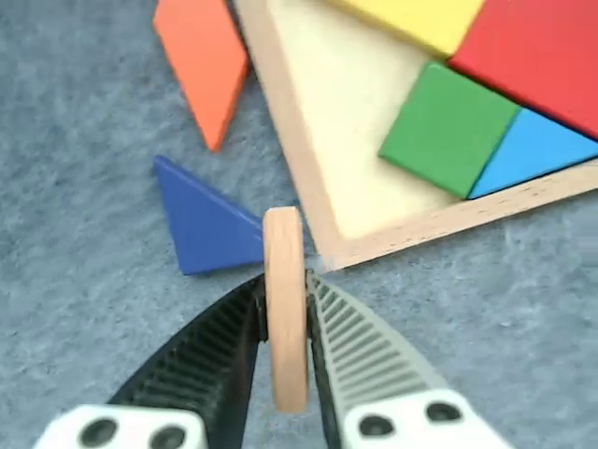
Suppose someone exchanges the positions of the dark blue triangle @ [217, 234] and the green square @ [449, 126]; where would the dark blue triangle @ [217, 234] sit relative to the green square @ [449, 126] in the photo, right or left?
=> right
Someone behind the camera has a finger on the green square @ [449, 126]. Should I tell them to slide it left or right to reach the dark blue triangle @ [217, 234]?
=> left
